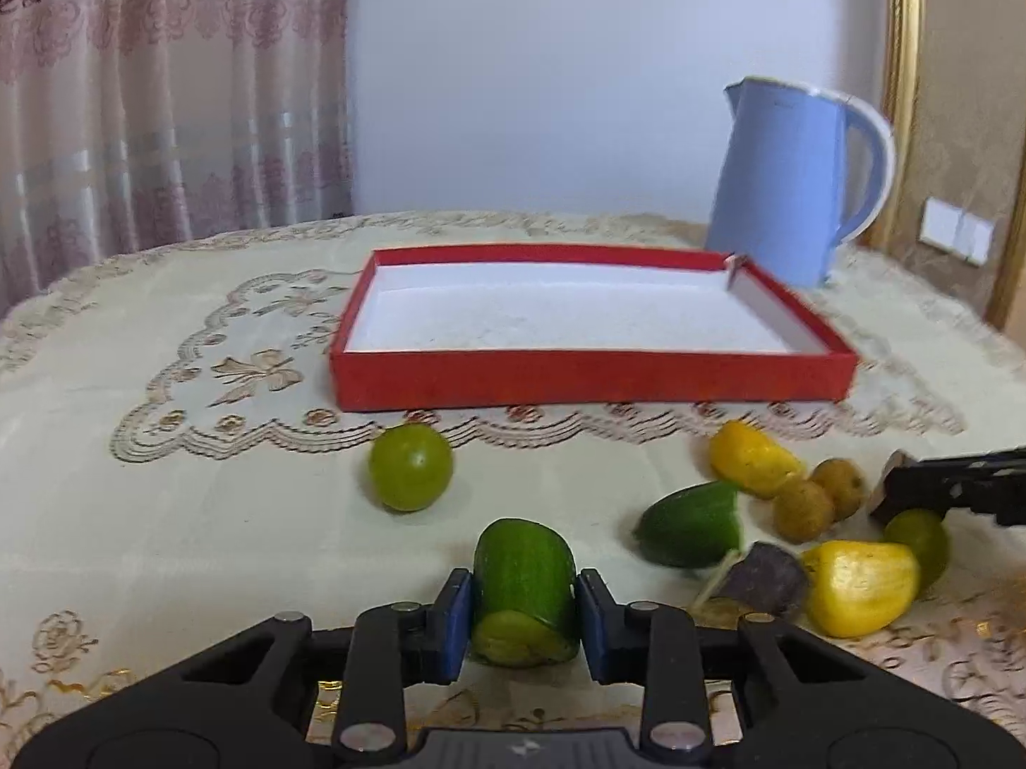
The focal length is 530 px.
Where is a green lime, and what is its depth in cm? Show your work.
Position in the image: (408, 467)
Edges: (409, 422), (409, 513)
Apparent size = 513 - 422 = 91 px
True size ≈ 3.6 cm
Distance = focal length · true size / apparent size = 530 · 3.6 / 91 = 21.0 cm
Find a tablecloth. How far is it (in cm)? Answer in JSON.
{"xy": [140, 522], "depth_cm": 18.9}
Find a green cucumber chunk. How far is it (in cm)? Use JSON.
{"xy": [524, 592], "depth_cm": 13.4}
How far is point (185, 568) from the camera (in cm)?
17.3
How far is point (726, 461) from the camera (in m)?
0.226
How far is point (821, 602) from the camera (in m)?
0.159
